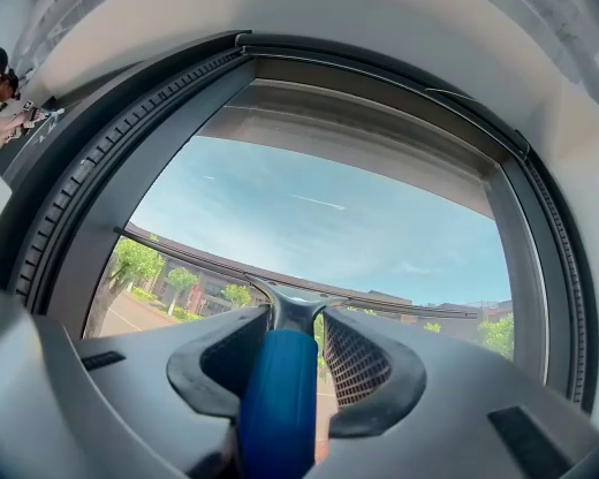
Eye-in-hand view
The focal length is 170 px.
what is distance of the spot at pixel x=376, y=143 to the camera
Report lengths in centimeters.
Its depth is about 39.8 cm.
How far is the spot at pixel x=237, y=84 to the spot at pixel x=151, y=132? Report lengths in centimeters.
~23.7 cm
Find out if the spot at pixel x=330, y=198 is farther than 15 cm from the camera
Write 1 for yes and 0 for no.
1
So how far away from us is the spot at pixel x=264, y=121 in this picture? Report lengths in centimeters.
Looks like 40.0 cm.
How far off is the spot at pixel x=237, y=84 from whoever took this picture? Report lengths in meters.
Maybe 0.271 m.
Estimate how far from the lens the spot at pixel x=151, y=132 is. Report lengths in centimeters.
14.9 cm, roughly.
